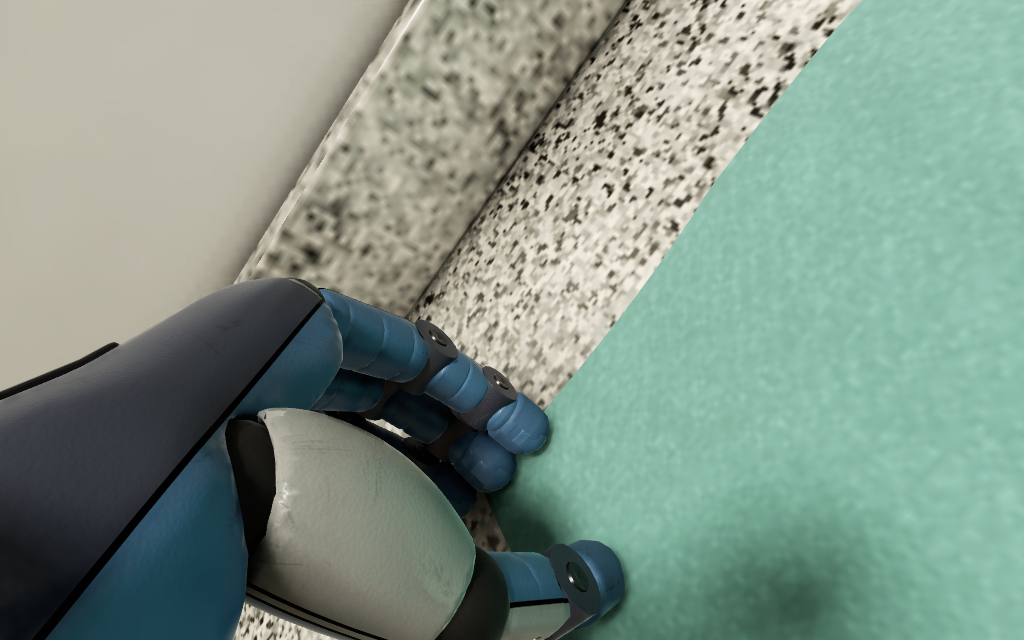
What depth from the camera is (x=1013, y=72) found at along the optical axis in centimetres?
11.9

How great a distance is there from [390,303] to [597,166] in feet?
0.295

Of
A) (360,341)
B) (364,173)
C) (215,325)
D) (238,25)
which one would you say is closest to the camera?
(215,325)

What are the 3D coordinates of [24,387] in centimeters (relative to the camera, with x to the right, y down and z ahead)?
(-5.7, 0.8, 7.3)

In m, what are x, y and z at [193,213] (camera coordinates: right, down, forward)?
(-0.100, -0.033, 0.196)

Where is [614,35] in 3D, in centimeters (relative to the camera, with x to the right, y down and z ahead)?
(3.5, -9.6, 21.2)

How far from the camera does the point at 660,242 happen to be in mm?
166

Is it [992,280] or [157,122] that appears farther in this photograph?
[157,122]

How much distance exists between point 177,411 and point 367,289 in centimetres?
15.5

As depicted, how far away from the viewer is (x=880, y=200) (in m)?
0.128

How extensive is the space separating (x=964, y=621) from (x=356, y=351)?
0.372 feet

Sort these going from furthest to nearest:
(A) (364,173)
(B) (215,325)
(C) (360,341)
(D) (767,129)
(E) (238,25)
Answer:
(A) (364,173)
(E) (238,25)
(D) (767,129)
(C) (360,341)
(B) (215,325)

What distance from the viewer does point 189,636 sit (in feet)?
0.199

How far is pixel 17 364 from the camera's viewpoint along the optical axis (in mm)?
196

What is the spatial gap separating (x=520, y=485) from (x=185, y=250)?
0.427 ft

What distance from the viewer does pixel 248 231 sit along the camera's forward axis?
0.207 metres

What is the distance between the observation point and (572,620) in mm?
113

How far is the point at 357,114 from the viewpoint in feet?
0.628

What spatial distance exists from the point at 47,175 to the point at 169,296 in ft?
0.158

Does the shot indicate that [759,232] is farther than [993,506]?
Yes

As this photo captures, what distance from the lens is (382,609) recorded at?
3.17 inches

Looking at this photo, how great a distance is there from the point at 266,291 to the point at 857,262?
0.113 m

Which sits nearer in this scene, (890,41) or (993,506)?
(993,506)
